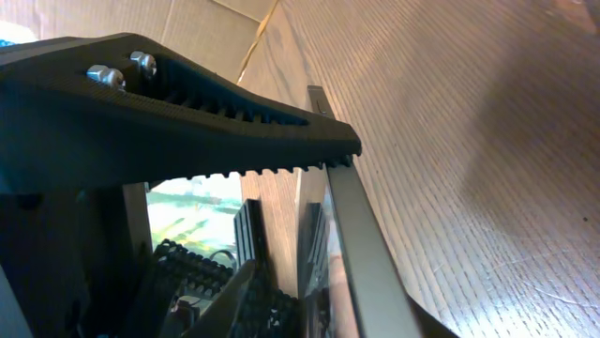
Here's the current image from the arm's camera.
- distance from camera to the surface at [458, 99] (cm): 22.3
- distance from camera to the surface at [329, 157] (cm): 8.1
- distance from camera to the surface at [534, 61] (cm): 18.4
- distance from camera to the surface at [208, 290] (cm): 12.9
